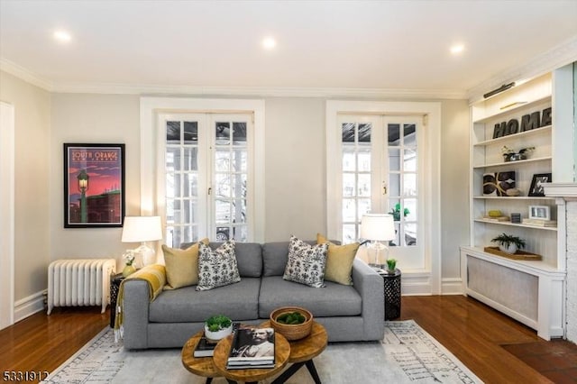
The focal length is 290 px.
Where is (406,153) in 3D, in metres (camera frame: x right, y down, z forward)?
(1.59, -0.52, 3.87)

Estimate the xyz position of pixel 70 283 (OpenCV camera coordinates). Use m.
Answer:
(-2.43, 1.02, 3.19)

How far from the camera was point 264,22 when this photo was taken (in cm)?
221

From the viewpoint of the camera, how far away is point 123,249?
3521 millimetres

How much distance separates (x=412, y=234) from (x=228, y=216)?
8.12ft

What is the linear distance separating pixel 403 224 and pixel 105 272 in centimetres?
369

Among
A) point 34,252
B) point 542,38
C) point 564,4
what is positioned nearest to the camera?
point 564,4

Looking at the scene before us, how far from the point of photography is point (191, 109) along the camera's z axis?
11.7 ft

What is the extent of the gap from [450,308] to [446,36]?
287cm

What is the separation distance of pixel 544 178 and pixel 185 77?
4001mm

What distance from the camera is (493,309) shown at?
3.28 meters

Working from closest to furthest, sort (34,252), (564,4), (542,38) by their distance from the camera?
(564,4) → (542,38) → (34,252)

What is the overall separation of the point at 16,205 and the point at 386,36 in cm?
402

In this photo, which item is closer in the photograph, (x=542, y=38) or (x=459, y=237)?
(x=542, y=38)

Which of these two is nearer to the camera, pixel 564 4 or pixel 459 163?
pixel 564 4

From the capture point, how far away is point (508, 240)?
126 inches

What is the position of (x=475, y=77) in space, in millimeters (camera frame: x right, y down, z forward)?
(2188, -1334, 3348)

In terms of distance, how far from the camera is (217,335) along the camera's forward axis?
6.14 ft

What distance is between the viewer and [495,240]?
333 centimetres

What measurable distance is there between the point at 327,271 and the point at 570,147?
2.56m

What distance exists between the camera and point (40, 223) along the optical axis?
3312 mm

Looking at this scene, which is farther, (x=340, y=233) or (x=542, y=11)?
(x=340, y=233)

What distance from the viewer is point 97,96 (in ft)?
11.5
